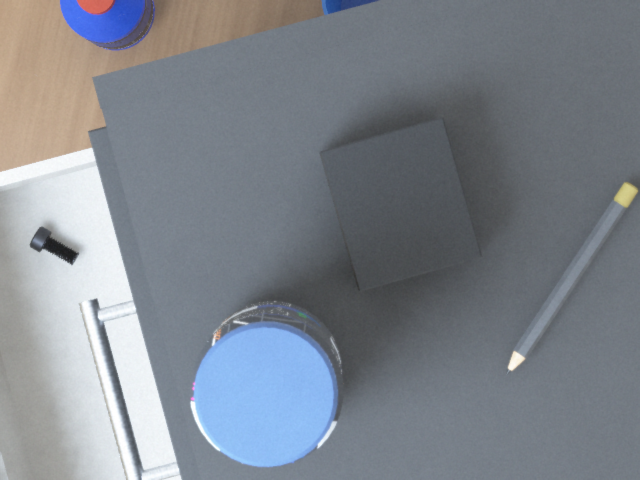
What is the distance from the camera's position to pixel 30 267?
4.327ft

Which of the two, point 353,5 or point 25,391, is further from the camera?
point 353,5

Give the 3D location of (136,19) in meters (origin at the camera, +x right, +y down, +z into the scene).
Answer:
(-0.146, -0.175, 1.622)

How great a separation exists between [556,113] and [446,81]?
5.9 cm

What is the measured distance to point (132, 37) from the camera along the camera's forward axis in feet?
5.485

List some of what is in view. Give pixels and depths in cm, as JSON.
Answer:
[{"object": "jar", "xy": [268, 385], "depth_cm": 92.5}, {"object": "bolt", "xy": [52, 246], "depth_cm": 130.7}]

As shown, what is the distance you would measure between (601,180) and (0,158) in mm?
800

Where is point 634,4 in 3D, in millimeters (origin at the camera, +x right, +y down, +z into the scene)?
(162, -121, 1051)

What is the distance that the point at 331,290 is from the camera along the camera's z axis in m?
1.055

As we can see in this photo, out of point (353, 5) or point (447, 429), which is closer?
point (447, 429)

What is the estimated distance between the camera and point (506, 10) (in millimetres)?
1051

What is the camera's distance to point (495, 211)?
1.054m

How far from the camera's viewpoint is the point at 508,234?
105.4 cm

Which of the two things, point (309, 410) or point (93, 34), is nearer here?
point (309, 410)

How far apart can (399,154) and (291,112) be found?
67mm

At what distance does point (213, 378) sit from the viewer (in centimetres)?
92.5

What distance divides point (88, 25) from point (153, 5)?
0.124 m

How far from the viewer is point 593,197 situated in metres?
1.054
